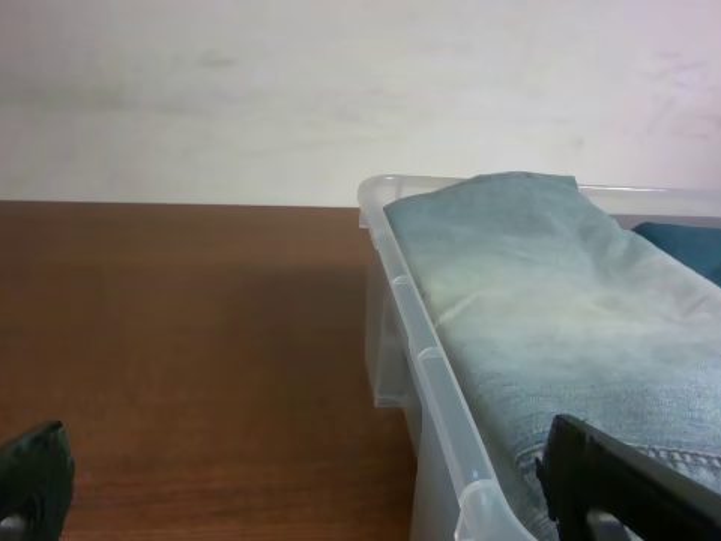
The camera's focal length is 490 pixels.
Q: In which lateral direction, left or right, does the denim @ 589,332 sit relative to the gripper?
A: right
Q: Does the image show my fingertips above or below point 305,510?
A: above
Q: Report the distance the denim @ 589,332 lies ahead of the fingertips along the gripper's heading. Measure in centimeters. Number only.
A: 12
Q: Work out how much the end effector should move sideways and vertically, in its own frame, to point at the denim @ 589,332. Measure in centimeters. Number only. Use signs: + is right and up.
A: 13, -5
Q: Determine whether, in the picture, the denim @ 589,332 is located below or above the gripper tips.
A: above
